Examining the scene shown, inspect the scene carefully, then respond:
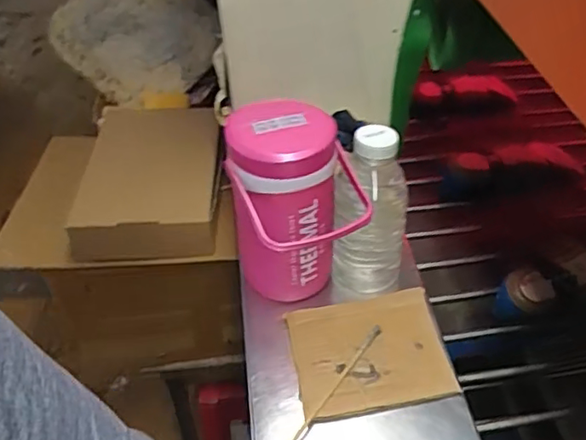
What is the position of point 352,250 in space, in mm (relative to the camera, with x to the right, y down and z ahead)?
(77, 39, 748)

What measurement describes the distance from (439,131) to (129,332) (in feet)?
2.27

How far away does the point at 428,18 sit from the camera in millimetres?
773

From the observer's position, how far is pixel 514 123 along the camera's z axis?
45.63 inches

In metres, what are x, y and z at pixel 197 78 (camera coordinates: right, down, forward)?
(-0.199, -0.298, 1.264)

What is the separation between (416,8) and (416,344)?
442mm

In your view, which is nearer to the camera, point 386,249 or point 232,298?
point 386,249

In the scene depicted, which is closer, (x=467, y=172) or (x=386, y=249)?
(x=386, y=249)

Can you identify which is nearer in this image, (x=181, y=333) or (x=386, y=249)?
(x=386, y=249)

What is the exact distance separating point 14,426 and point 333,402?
46.4 cm

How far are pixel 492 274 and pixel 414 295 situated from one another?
0.643ft

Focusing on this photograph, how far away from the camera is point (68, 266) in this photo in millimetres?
944

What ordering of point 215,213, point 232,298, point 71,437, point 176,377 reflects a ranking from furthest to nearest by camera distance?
point 176,377
point 232,298
point 215,213
point 71,437

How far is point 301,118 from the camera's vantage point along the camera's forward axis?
647mm

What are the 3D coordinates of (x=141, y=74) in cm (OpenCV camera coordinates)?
(-31.4, -30.6, 127.2)

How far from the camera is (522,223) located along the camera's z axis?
968 mm

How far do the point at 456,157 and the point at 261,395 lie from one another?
1.803 feet

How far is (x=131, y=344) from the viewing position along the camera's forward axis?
1.11m

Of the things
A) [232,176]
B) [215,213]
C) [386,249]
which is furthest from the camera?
[215,213]

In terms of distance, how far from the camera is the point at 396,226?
0.72 m

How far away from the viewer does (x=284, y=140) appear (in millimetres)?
637

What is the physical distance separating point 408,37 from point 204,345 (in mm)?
674

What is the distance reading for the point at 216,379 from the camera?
3.940ft
